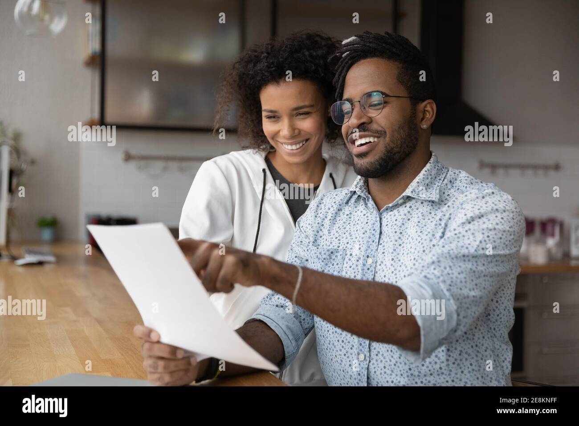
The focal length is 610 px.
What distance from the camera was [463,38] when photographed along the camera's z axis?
172 inches

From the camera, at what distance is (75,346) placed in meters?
1.47

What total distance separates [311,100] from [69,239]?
9.92 feet

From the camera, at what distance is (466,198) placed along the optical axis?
1.16 m

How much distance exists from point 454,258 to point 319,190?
2.41 ft

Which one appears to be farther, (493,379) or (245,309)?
(245,309)

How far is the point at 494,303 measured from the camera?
116 cm

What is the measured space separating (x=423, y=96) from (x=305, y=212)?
0.40m

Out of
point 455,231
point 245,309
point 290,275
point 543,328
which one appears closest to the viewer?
point 290,275

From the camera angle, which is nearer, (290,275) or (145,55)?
(290,275)

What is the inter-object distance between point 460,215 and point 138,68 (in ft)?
10.6

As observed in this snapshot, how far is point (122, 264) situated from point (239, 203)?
0.75 meters

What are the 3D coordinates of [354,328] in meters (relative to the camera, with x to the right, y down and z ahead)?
(0.10, 0.17, 0.93)

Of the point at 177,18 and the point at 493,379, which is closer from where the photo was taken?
the point at 493,379

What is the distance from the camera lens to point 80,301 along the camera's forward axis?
6.95 ft

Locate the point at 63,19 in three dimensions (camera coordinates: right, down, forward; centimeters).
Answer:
(-110, -94, 298)

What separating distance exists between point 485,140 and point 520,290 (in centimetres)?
151

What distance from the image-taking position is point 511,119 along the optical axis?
4.49 m

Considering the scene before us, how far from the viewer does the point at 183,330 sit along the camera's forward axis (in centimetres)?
91

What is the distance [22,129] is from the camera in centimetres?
407

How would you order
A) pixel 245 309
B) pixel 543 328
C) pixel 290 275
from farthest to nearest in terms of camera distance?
pixel 543 328, pixel 245 309, pixel 290 275

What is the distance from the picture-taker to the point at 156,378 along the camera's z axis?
102 cm

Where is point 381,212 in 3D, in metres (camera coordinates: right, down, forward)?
(0.19, 0.00, 1.30)
